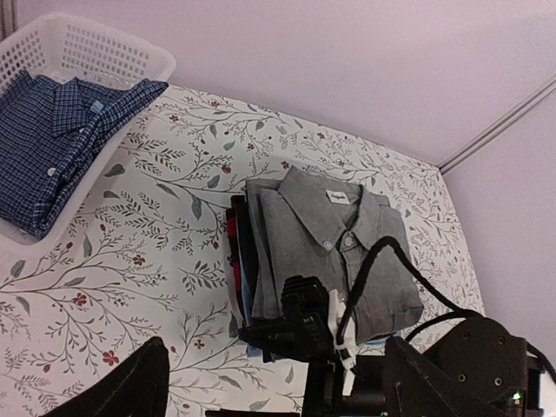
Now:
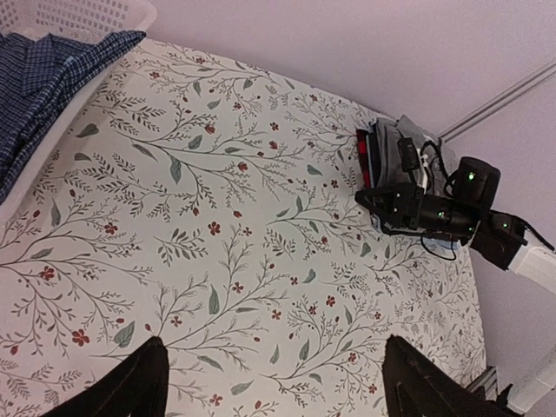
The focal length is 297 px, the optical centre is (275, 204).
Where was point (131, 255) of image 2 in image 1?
[158, 285]
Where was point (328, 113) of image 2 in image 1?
[335, 150]
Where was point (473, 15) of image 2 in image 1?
[466, 47]
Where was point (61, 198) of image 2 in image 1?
[92, 232]
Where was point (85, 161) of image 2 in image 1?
[114, 198]
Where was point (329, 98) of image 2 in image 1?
[336, 135]
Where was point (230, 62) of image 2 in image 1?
[243, 105]
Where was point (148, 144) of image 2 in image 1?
[171, 184]
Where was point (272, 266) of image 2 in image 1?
hidden
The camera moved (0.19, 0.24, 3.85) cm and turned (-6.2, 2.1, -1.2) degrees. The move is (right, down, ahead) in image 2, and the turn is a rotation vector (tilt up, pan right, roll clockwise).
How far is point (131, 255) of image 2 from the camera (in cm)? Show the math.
Same point in image 1: (158, 285)
Lens distortion: too large to triangulate
Depth by eye ≈ 30.1 cm
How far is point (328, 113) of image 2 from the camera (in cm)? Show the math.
Same point in image 1: (335, 150)
Lens distortion: small
Without the rotation = (335, 150) rotated by (6.2, -2.1, 1.2) degrees = (327, 118)
Shift in y = 118 − 113 = 5 px, too small to triangulate
Depth by eye ≈ 57.7 cm
